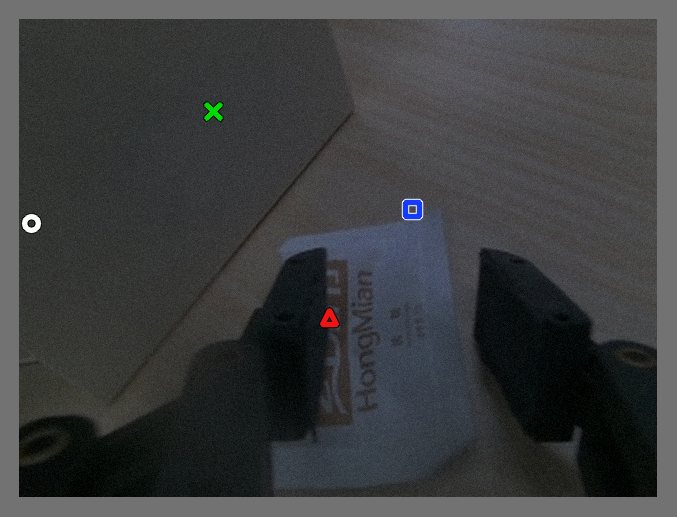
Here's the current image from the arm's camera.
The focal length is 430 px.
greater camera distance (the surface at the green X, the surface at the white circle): the surface at the green X
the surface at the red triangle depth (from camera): 12.3 cm
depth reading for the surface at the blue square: 13.6 cm
